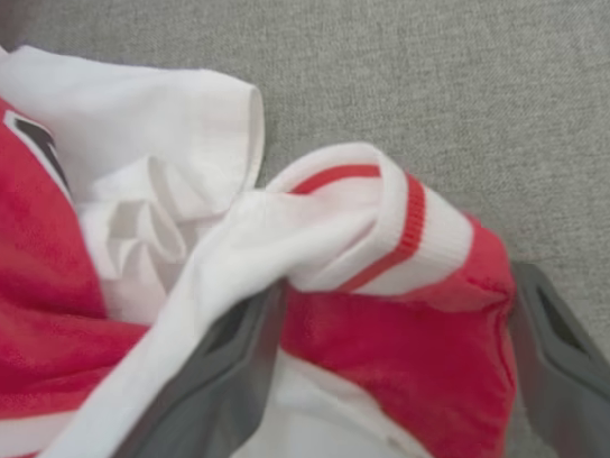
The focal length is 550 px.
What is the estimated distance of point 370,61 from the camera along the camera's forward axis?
0.513 feet

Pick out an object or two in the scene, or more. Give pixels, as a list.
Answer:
- striped cuff (384, 225)

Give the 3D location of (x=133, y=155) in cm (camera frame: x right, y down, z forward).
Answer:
(-4.2, -1.8, 14.5)

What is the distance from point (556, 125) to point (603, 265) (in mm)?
38

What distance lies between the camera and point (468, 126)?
140 mm

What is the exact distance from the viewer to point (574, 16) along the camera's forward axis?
14.4 cm

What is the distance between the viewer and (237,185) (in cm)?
14.9

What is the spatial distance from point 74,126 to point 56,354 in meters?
0.060

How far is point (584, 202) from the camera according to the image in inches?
4.94

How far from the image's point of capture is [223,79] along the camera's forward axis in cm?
14.0

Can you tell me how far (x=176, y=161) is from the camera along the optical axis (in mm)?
145

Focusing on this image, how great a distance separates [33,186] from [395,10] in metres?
0.107

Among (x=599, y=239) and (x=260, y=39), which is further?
(x=260, y=39)

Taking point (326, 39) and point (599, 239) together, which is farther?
point (326, 39)

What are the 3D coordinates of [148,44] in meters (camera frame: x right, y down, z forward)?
(-0.049, -0.059, 0.183)

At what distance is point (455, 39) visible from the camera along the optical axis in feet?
0.498

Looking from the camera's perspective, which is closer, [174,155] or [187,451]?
[187,451]

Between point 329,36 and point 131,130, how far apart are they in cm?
6.3
